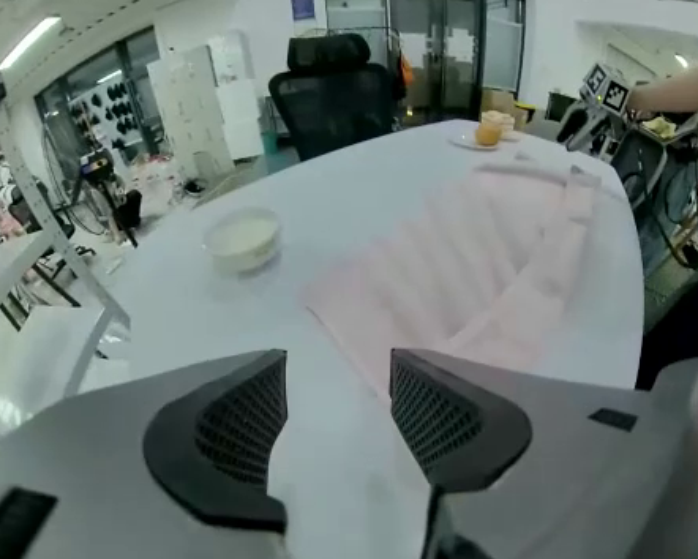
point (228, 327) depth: 0.241 m.
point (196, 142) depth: 2.648 m.
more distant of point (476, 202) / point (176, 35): Point (176, 35).
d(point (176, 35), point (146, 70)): 0.798 m.
